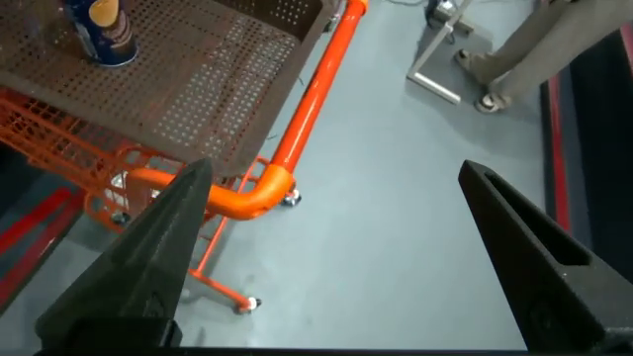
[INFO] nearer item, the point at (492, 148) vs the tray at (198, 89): The tray at (198, 89).
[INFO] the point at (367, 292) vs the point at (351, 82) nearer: The point at (367, 292).
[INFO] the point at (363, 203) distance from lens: 1.5m.
